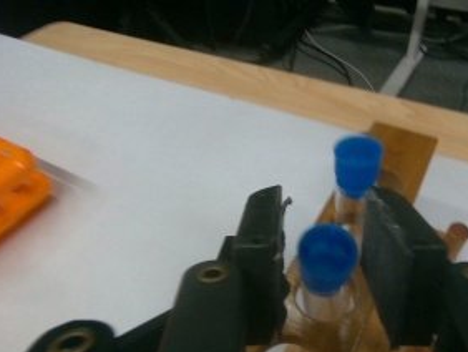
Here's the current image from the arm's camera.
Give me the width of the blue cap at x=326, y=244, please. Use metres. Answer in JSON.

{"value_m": 0.013}

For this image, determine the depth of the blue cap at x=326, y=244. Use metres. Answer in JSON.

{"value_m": 0.085}

